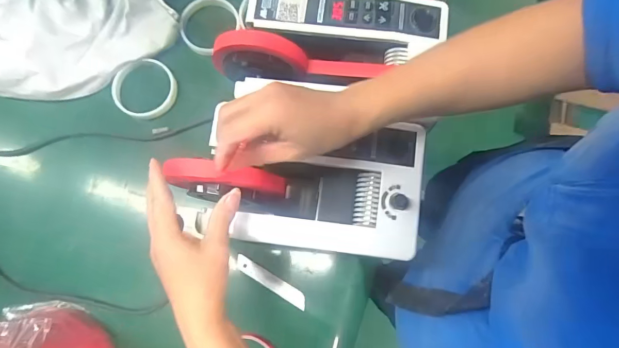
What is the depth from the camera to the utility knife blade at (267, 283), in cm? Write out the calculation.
Edges: (235, 259), (305, 303)
True span parallel to the image plane ≈ 10.5 cm
Apparent span = √((305 − 235)² + (303 − 259)²) = 83 px
Focal length ≈ 390 px
Distance from the camera = focal length × true span / apparent span = 390 × 10.5 / 83 = 49.3 cm
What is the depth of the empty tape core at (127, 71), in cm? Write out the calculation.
Edges: (111, 89), (178, 89)
True span parallel to the image plane ≈ 9.2 cm
Apparent span = 178 − 111 = 67 px
Distance from the camera = focal length × true span / apparent span = 390 × 9.2 / 67 = 53.6 cm
